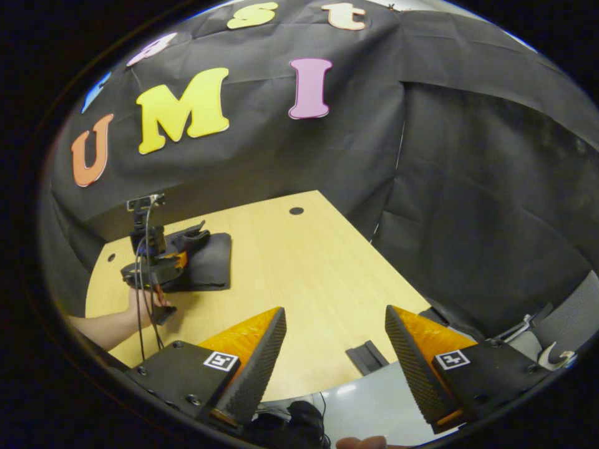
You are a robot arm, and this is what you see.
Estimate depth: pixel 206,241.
589mm
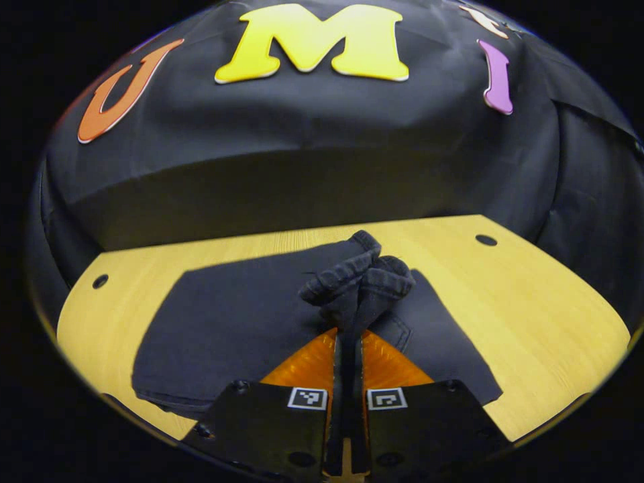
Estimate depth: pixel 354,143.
296mm
